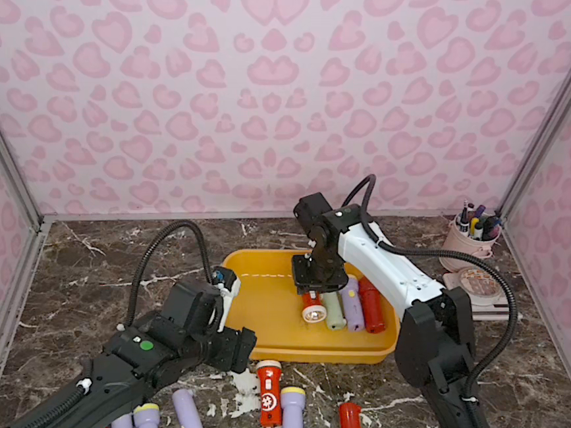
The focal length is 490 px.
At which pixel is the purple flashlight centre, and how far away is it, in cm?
(292, 398), 89.4 cm
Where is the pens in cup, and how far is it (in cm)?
(473, 222), 102.2 cm
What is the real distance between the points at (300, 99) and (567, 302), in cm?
71.7
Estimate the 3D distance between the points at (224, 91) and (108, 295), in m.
0.50
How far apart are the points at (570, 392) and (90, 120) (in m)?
1.10
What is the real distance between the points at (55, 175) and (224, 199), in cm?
40.8
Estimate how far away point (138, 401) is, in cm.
57.0
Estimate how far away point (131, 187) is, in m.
1.20
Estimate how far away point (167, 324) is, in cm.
62.6
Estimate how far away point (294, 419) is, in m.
0.87
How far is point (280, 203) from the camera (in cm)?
124.6
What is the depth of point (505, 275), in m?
1.11
